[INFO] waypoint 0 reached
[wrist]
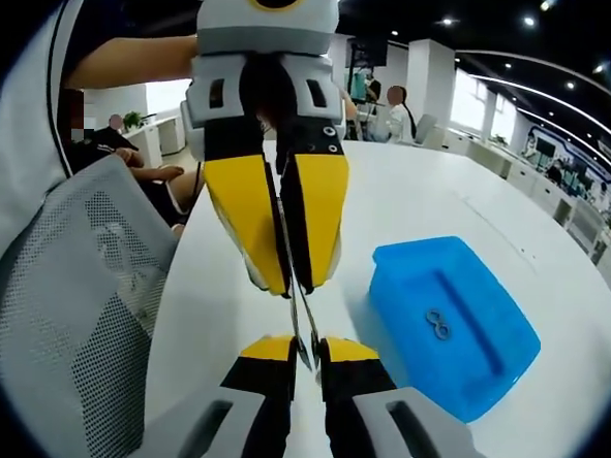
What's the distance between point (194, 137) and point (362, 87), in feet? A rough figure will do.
7
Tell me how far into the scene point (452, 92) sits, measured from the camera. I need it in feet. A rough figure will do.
10
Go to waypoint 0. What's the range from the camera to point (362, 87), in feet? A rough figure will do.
5
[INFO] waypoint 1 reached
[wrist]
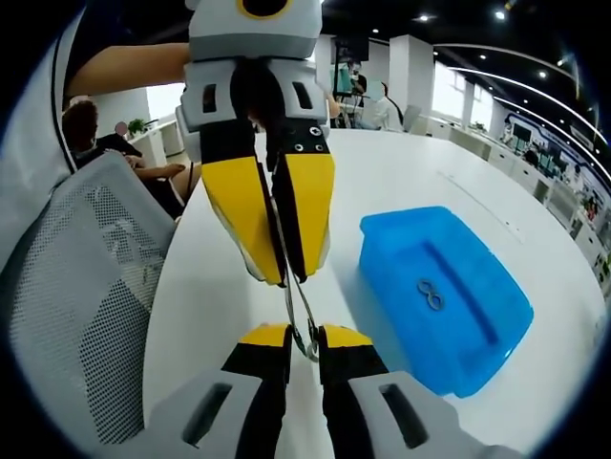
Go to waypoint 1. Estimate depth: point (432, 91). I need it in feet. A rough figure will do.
10
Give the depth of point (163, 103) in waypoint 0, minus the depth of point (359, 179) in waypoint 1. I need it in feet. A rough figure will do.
10
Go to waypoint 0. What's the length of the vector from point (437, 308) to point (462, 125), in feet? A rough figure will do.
18
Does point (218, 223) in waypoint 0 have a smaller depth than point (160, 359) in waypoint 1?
Nope.
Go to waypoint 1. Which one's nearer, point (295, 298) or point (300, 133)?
point (300, 133)
